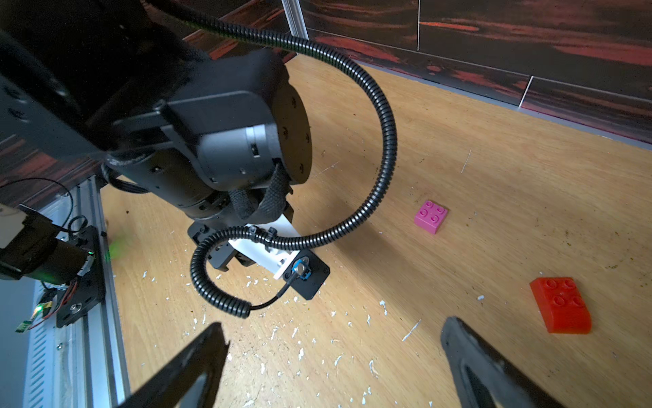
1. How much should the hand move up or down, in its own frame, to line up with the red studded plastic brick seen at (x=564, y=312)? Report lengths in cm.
down: 10.2 cm
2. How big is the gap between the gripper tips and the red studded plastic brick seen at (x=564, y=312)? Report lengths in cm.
26.8 cm
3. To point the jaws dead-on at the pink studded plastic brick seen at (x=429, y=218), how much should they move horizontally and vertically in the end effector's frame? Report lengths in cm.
right: 13.4 cm, down: 6.9 cm
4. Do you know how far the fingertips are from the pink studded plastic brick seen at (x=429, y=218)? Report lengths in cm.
25.6 cm
